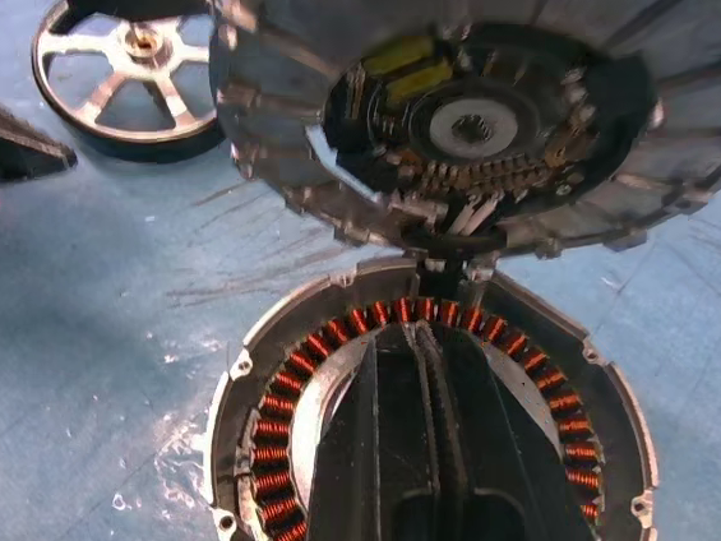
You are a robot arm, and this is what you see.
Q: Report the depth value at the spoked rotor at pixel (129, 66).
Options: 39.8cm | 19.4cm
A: 19.4cm
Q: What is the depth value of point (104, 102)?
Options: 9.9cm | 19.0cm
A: 19.0cm
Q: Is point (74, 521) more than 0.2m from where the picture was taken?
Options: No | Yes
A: No
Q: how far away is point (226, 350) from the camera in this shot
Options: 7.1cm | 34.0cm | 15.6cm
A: 15.6cm
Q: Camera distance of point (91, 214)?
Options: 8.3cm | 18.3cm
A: 18.3cm
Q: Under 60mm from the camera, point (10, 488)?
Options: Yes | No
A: No
